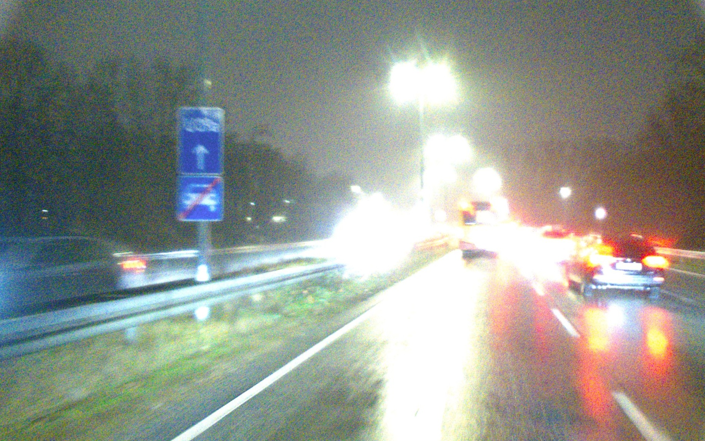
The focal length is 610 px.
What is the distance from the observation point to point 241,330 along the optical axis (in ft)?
28.0

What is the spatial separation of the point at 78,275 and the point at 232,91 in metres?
3.93

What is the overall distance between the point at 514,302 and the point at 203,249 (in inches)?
1127

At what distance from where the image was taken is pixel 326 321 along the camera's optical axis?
392 inches

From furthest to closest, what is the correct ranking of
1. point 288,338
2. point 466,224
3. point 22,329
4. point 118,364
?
point 466,224, point 288,338, point 118,364, point 22,329

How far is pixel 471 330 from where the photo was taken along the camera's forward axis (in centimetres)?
930

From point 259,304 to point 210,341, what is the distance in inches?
113

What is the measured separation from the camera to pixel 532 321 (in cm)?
1024

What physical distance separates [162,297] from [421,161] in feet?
103

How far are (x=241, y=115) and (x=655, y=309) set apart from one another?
8986 millimetres

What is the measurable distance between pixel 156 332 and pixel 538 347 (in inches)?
193

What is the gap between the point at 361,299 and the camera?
42.6 feet

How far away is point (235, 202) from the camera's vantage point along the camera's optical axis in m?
8.57

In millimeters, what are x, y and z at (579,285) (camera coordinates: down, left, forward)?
(1758, -6470, 17371)

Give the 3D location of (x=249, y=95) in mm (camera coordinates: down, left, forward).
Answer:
(-1699, 1464, 8741)

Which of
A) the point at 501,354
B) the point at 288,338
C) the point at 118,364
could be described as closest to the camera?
the point at 118,364

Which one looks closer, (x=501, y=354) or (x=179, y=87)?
(x=501, y=354)

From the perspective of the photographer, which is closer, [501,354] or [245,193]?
[501,354]

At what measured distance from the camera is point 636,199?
6133 cm

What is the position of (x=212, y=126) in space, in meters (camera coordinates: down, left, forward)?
(-1.25, 1.95, 8.58)

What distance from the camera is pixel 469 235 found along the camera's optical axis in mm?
35177

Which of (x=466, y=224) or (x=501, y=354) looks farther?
(x=466, y=224)

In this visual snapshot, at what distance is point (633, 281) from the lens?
14171mm
